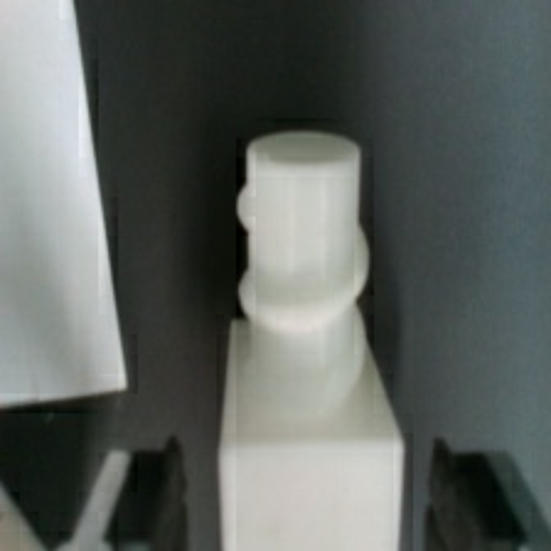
(1) Which is nearer to us in this shot, the point at (11, 254) or the point at (318, 289)?
Solution: point at (318, 289)
(2) Is distance camera to the point at (394, 352) smaller than 0.046 meters? True or false?
Solution: false
(3) In this picture, how far from the camera is the point at (419, 507) in m?
Solution: 0.11
(4) What's the camera depth reading for the point at (456, 50) in m?
Solution: 0.08
